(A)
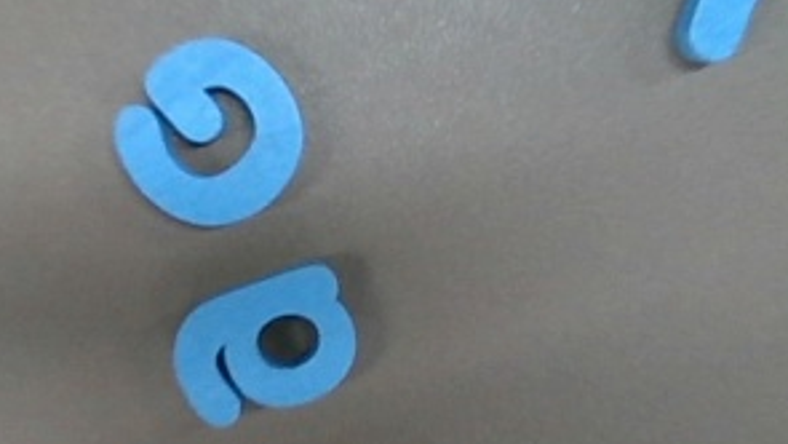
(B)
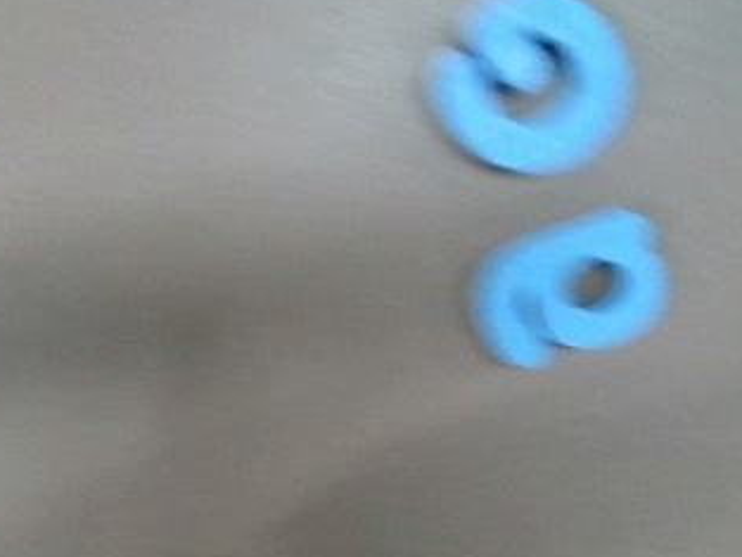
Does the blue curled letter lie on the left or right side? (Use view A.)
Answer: Left.
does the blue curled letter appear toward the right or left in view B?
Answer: Right.
